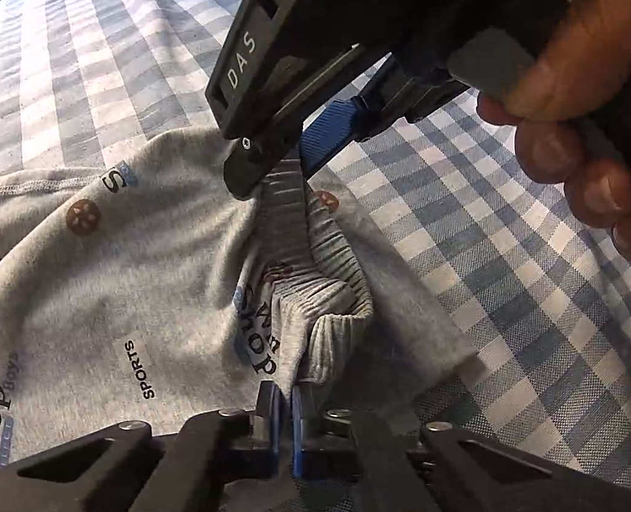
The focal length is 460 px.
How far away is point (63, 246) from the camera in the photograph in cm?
18.4

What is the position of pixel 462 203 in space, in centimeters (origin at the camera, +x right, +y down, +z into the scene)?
(9.0, -3.3, 26.9)

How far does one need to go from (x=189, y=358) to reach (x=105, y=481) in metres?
0.097

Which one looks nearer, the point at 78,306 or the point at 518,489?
the point at 518,489

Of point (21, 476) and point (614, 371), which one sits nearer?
point (21, 476)

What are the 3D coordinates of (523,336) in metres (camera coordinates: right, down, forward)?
(0.109, 0.041, 0.219)

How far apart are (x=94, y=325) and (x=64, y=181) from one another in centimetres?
9.2

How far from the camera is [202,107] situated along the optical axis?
0.317 m

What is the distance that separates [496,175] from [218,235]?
192 millimetres

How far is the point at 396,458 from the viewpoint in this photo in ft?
0.263

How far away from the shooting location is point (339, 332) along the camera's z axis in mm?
156

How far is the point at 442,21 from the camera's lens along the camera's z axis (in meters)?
0.120

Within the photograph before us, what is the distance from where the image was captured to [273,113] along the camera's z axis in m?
0.141

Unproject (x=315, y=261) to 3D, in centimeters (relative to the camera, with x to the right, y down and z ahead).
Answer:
(0.0, 0.2, 17.9)

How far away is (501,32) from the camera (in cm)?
11.3

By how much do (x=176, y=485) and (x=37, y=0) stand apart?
2.200 feet

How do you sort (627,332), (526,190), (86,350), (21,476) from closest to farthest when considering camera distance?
(21,476)
(86,350)
(627,332)
(526,190)

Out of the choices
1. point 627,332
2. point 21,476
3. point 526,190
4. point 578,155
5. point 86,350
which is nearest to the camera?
point 21,476

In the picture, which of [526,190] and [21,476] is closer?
[21,476]

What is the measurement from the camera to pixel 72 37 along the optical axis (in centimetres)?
39.1

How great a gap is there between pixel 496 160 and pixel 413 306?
5.39 inches

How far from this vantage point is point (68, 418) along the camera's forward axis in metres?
0.159

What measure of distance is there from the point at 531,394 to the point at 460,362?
42 mm
